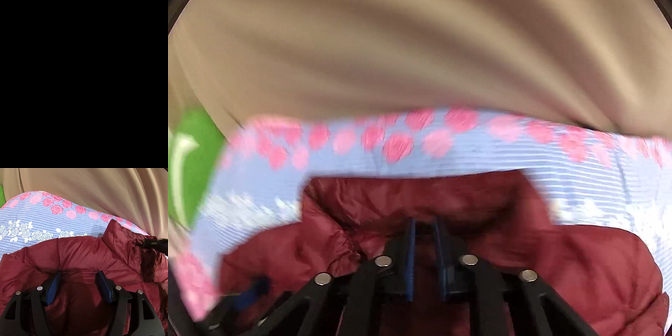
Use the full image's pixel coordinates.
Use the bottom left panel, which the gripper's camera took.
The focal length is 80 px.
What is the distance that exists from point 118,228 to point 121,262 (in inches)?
2.87

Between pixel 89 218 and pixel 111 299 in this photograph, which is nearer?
pixel 111 299

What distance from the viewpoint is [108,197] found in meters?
0.202

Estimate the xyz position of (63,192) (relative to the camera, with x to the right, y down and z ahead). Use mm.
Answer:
(-62, -193, 198)

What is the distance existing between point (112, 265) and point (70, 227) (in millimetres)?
136

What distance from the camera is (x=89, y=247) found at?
0.134 m

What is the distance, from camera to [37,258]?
4.45 inches

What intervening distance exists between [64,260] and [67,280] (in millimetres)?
32

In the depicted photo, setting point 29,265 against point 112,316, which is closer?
point 112,316

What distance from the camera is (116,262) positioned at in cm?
13.4

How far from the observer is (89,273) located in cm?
11.7

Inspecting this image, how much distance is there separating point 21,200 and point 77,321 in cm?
30.9

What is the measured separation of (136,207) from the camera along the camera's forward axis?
20.8cm

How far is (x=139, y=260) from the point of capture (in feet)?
0.452

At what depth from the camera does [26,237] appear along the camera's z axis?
0.138m

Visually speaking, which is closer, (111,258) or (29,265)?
(29,265)

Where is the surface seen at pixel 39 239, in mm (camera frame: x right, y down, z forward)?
(-95, -27, 150)
